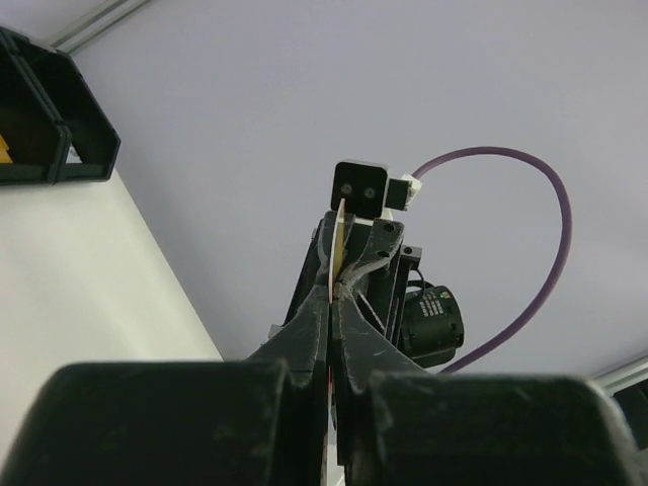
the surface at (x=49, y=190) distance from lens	514 mm
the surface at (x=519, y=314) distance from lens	714 mm
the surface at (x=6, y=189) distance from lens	453 mm
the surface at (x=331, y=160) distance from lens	727 mm
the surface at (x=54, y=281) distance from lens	451 mm
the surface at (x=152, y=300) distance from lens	608 mm
